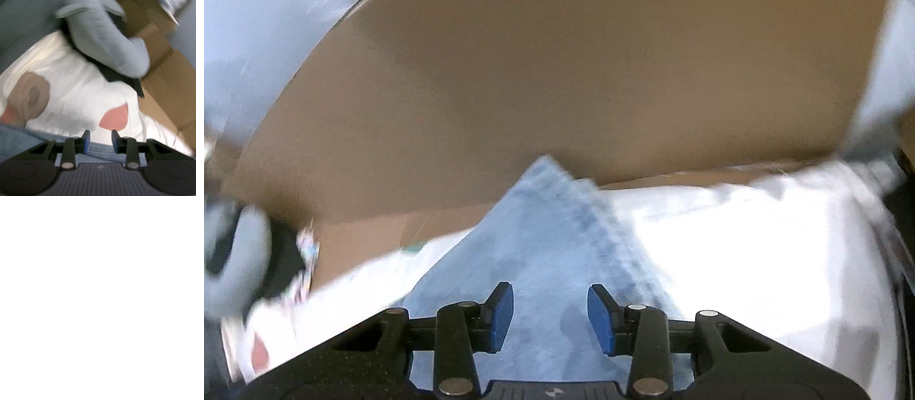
Of the white bedsheet at <74, 93> and the point at <127, 87>, which lies nearer to the camera?
Answer:
white bedsheet at <74, 93>
Which sits further from the lens, the point at <172, 78> or the point at <113, 123>?
Answer:
point at <172, 78>
Estimate depth: the point at <127, 52>. In centimetres, please.
Answer:
19.9
Nearer to camera: the point at <43, 31>, or the point at <116, 81>?
Answer:
point at <43, 31>
What's the camera depth reading for the point at <114, 70>, in centimetres?
Answer:
23.1
